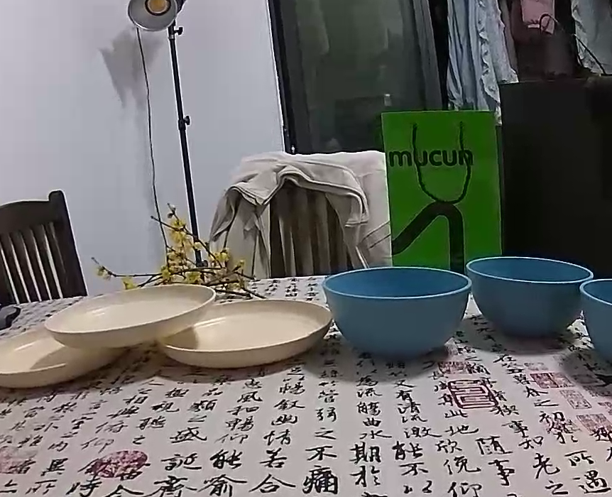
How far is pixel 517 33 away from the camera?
8.995 ft

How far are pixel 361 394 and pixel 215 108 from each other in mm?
1870

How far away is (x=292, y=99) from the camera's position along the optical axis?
2.283 m

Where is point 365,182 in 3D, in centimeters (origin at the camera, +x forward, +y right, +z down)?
(150.3, 17.1, -19.1)

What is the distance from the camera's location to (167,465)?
334mm

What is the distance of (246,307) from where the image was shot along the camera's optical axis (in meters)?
0.672

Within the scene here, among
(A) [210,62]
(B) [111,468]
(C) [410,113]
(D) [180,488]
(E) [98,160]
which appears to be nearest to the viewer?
(D) [180,488]

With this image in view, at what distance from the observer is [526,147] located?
2.612 feet

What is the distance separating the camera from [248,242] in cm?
153.6

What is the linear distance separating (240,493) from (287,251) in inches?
51.31

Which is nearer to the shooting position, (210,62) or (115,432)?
(115,432)

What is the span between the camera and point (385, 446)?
34.4 cm

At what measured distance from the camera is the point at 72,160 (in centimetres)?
161.2

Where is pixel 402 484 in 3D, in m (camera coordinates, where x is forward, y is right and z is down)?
(0.296, 0.061, 0.141)

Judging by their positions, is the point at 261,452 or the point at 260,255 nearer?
the point at 261,452

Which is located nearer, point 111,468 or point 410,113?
point 111,468

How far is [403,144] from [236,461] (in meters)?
0.591

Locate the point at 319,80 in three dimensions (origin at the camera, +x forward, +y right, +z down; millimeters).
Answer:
(2310, 73, -765)

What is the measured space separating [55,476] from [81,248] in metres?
1.405

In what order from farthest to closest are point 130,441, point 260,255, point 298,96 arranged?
1. point 298,96
2. point 260,255
3. point 130,441

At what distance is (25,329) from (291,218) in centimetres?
93.4

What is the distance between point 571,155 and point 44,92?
1.431 m

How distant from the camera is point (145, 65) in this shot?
205.4 centimetres
